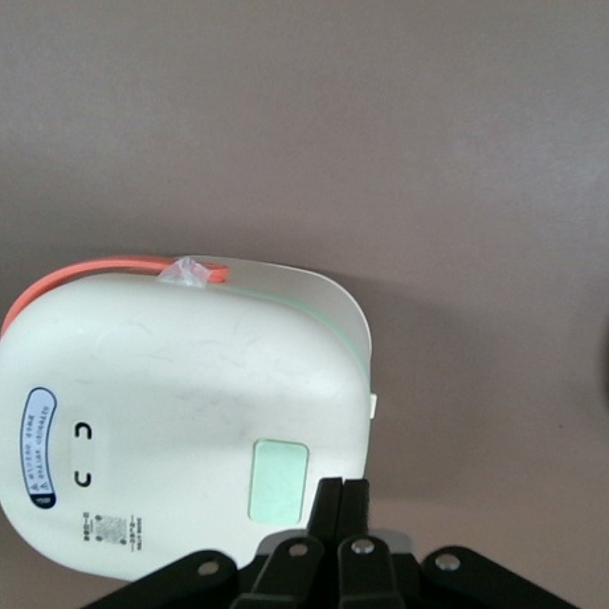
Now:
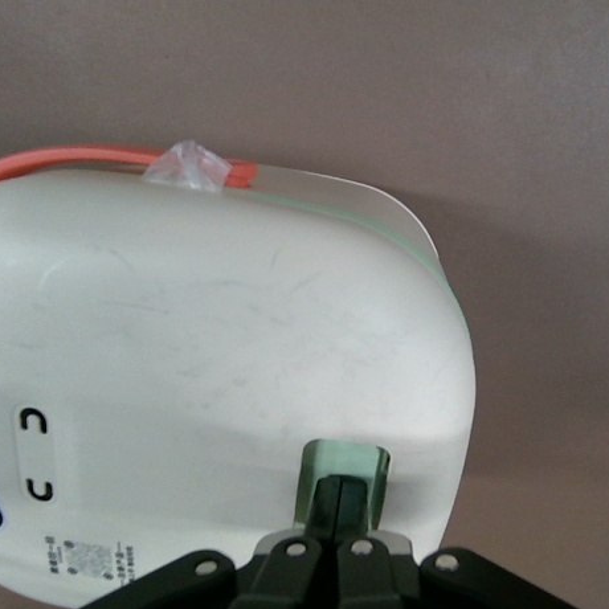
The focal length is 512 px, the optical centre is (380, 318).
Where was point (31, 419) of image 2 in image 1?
[82, 429]
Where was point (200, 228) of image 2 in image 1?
[192, 310]
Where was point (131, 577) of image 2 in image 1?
[139, 542]
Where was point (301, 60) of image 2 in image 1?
[266, 183]
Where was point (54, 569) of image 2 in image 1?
[87, 538]
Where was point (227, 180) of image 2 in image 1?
[209, 279]
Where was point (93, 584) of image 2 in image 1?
[112, 549]
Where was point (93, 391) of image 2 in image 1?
[123, 409]
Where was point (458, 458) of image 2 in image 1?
[355, 452]
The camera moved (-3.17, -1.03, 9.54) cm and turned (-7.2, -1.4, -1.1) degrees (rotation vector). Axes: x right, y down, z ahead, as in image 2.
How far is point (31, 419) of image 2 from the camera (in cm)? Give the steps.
Same point in image 1: (82, 429)
Lens distortion: small
Corrected for the turn = (82, 429) rotated by (7.2, 1.4, 1.1) degrees = (102, 357)
Parallax in x = 102 - 31 = 71 px
Pixels from centre = 102 - 380 = -278 px
Depth = (focal length * move right - pixels from centre * move ahead) / parallax = (512 * (-3.17) - (-278) * 9.54) / 71 = (-1623.04 - (-2652.12)) / 71 = 1029.08 / 71 = 14.5 cm
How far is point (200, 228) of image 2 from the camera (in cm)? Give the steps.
Same point in image 1: (192, 310)
Lens distortion: small
Corrected for the turn = (192, 310) rotated by (7.2, 1.4, 1.1) degrees = (205, 242)
Parallax in y = 242 - 228 = 14 px
Pixels from centre = 242 - 318 = -76 px
Depth = (focal length * move down - pixels from centre * move ahead) / parallax = (512 * (-1.03) - (-76) * 9.54) / 14 = (-527.36 - (-725.04)) / 14 = 197.68 / 14 = 14.1 cm
